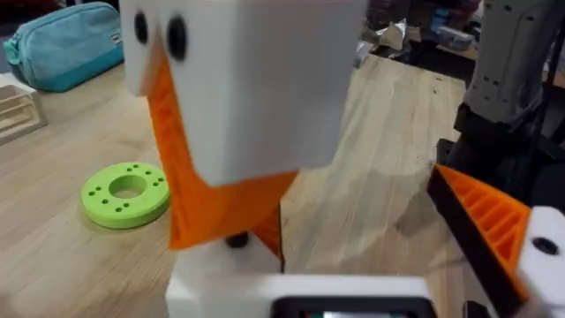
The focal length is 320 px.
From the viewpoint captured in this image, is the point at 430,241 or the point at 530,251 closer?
the point at 530,251

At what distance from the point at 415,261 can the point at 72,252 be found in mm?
350

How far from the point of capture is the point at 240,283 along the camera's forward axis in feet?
0.332

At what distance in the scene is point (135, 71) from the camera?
0.432 feet

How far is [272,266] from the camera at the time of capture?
11.8 cm

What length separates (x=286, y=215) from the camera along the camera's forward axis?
382mm

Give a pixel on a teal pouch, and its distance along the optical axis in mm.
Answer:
(61, 44), 502 mm

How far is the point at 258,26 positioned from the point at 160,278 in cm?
28.5

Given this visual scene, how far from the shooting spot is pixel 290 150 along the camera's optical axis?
3.16 inches

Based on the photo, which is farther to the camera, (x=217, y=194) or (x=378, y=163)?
(x=378, y=163)

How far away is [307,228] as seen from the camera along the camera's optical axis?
1.216 ft

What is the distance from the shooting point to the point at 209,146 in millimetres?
76

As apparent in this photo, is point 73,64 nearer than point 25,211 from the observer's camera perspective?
No

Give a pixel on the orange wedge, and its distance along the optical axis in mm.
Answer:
(207,208), 101 mm

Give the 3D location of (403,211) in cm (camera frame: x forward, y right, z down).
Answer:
(42.0, 16.2, 6.4)

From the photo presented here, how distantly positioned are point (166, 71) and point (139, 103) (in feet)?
1.455

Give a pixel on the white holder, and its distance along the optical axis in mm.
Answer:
[221, 270], 111 mm

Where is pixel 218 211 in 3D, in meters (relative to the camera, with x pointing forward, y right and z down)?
(0.099, -0.019, 0.015)

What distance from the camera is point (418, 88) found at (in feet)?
2.541

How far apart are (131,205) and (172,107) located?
24.2 cm
